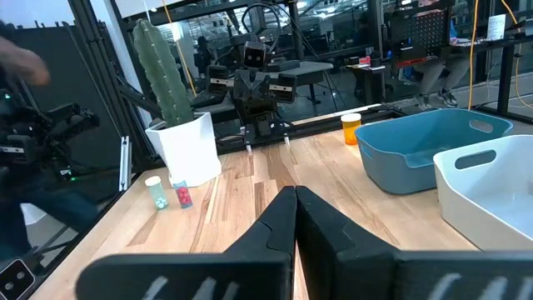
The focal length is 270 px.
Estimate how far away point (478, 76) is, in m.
3.602
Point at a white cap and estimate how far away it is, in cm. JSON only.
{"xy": [351, 117], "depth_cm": 64.0}
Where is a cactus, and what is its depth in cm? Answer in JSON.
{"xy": [156, 58], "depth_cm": 54.7}
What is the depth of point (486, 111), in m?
3.005
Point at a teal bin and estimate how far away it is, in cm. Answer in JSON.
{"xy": [400, 142], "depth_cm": 51.1}
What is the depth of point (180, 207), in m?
0.516
